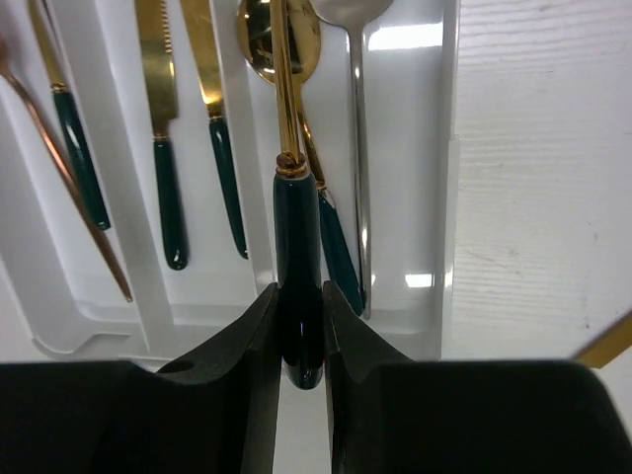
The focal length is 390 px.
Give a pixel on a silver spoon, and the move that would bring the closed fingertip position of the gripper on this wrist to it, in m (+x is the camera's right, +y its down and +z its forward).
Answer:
(357,148), offset (0.026, -0.067, 0.057)

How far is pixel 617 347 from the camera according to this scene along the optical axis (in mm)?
227

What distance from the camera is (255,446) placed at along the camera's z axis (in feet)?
0.241

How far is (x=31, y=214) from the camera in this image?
0.255 meters

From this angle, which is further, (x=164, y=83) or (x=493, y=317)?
(x=493, y=317)

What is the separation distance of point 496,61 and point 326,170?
0.097 meters

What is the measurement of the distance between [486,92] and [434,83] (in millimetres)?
26

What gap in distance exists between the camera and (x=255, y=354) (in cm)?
8.1

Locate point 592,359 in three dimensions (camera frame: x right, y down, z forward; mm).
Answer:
(166, 73, 233)

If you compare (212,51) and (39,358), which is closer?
(212,51)

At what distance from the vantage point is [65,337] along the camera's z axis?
0.894 ft

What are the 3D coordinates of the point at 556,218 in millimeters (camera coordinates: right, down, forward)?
(127, -11, 207)

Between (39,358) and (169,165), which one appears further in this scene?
(39,358)

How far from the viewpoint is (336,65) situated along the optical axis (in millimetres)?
193

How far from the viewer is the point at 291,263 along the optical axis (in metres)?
0.121

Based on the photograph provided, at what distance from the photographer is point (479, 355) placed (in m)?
0.248

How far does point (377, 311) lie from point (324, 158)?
0.100 m

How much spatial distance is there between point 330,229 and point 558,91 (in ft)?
0.427
